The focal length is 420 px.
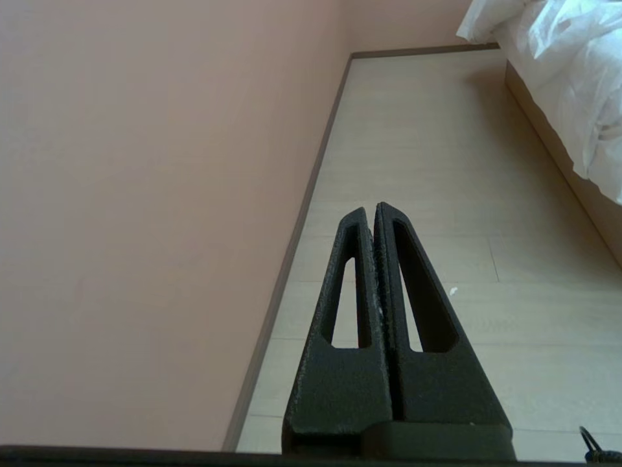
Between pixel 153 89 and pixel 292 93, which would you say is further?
pixel 292 93

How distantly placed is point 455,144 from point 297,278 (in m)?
0.943

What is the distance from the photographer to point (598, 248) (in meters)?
1.087

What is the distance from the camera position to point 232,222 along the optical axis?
32.49 inches

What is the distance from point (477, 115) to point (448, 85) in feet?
1.458

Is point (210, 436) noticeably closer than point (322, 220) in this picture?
Yes

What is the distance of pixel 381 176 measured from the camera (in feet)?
5.112

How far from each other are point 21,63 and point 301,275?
88.3 centimetres

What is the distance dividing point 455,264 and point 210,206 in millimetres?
702

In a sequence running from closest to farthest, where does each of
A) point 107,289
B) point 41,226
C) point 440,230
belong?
point 41,226, point 107,289, point 440,230

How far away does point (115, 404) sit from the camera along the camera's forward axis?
46.8 centimetres

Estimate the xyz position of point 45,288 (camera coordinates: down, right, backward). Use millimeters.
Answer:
(48, -233, -380)

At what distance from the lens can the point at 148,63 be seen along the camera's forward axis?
1.807ft

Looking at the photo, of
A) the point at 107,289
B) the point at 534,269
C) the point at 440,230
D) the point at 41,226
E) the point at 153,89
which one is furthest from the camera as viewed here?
the point at 440,230

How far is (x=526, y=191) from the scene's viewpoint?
135.2cm

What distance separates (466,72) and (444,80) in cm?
17.9

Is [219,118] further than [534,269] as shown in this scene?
No

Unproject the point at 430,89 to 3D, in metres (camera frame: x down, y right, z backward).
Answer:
(-0.769, 0.643, -2.225)

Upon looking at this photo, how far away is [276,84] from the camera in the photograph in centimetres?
111.8

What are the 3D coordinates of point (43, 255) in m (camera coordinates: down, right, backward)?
(0.020, -0.234, -0.380)

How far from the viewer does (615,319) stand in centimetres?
90.6

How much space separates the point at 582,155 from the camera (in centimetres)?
82.0

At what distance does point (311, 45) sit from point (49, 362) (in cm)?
145.4
